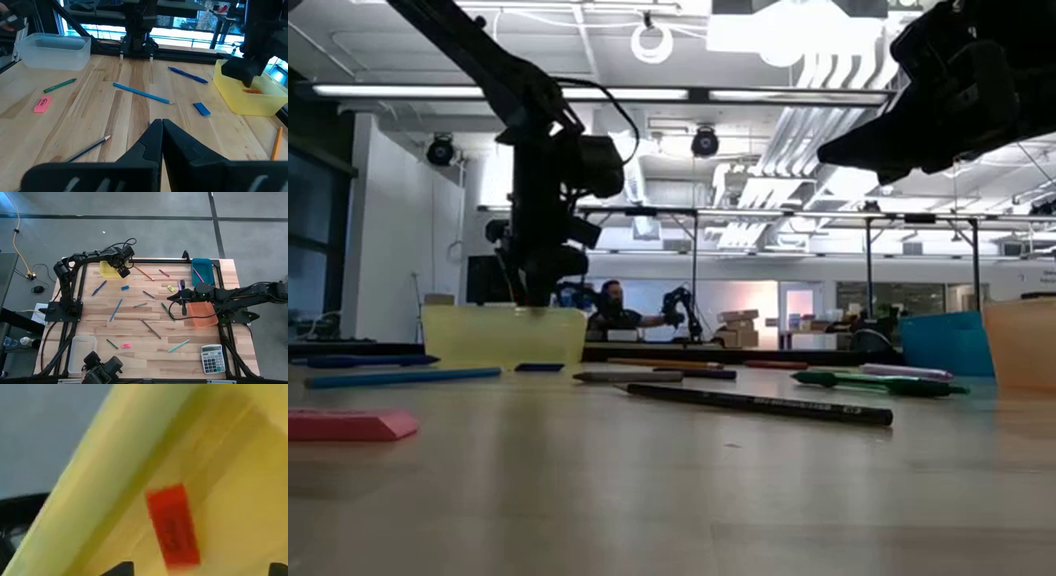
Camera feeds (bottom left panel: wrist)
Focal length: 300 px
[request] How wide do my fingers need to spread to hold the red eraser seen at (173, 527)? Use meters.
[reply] Roughly 0.020 meters
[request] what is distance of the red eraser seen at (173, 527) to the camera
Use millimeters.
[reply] Roughly 164 millimeters
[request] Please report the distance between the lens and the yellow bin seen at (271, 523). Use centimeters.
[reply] Roughly 15.5 centimeters
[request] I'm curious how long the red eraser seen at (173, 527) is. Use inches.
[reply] Roughly 1.8 inches
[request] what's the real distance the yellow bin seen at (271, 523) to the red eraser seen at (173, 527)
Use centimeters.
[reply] Roughly 5.1 centimeters
